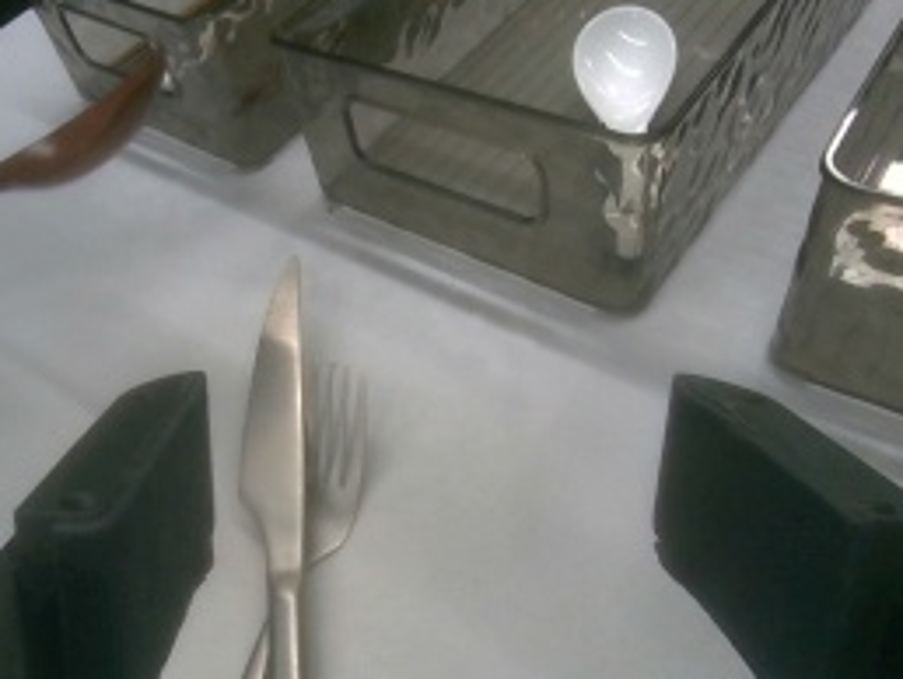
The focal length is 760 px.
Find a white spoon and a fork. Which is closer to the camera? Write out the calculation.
White spoon: at (628, 43), depth ≈ 32.6 cm
Fork: at (334, 386), depth ≈ 27.4 cm
Depths: 27.4 < 32.6
Closer: fork
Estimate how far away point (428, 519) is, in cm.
23.6
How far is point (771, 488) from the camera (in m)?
0.077
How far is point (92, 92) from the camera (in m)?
0.413
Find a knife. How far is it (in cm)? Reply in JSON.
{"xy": [271, 467], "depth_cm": 24.1}
